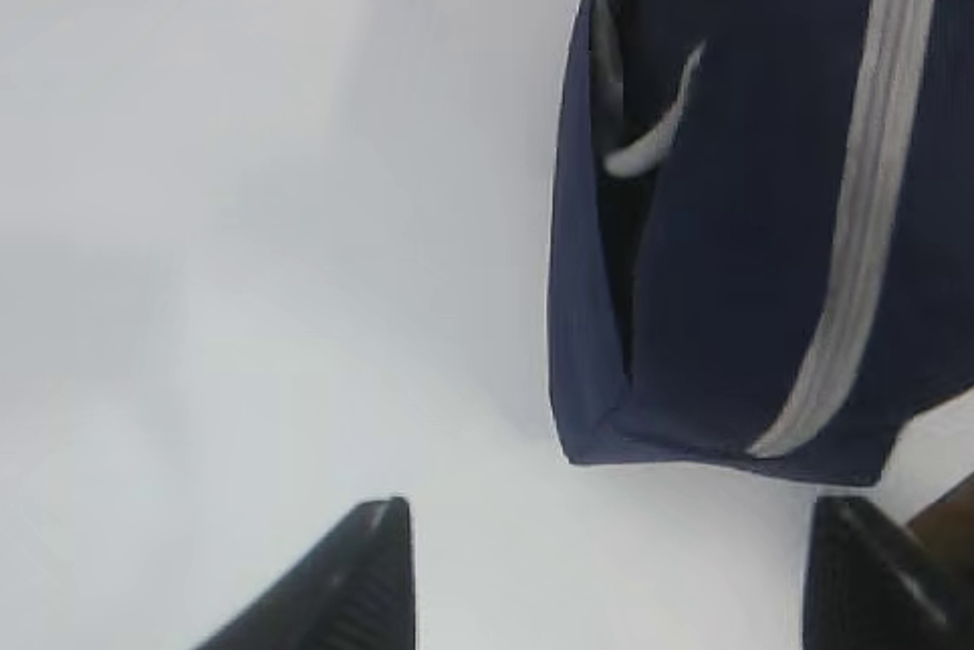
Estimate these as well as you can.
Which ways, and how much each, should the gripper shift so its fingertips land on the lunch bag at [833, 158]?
0.059 meters to the right, then 0.020 meters up, then 0.153 meters forward

